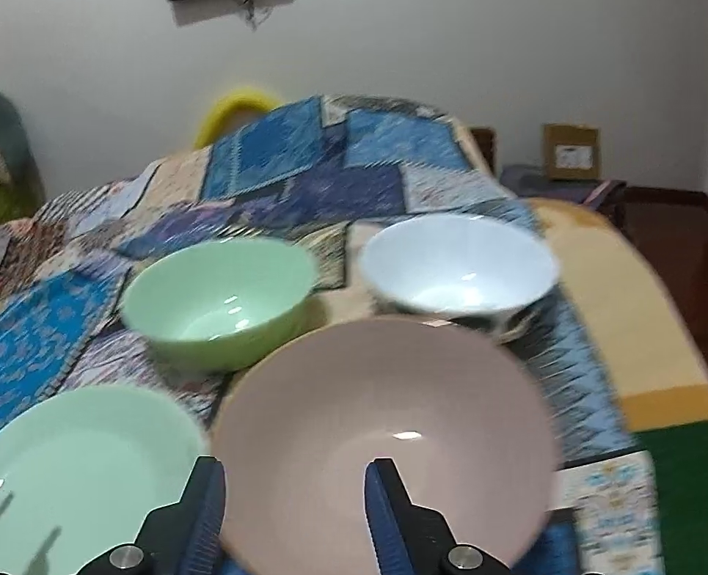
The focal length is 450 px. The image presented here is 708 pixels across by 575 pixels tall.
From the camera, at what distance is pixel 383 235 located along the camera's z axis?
363 millimetres

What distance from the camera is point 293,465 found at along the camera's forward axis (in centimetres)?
22.3

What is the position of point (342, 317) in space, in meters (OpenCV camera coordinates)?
(-0.008, 0.022, 0.343)

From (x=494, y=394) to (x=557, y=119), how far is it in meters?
1.727

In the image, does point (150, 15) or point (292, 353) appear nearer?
point (292, 353)

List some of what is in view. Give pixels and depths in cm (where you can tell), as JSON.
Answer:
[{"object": "green bowl", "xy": [224, 302], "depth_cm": 37.2}, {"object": "white bowl", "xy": [458, 273], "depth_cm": 37.2}, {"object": "green plate", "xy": [70, 485], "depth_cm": 21.9}, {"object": "pink plate", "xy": [385, 447]}]

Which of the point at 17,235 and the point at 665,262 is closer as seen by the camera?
the point at 17,235

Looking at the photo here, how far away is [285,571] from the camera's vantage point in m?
0.152

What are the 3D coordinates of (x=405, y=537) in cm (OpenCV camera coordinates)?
(1.1, 4.5, 7.4)

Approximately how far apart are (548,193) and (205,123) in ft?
3.989

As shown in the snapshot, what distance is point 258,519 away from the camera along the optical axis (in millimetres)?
182

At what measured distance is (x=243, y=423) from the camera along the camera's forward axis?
0.211 metres

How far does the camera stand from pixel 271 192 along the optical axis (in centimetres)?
73.5

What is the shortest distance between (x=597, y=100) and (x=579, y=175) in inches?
18.31

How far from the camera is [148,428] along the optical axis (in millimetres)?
239

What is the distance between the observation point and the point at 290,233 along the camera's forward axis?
0.436 meters

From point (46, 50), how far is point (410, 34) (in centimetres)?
133.9

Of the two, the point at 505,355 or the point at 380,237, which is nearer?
the point at 505,355
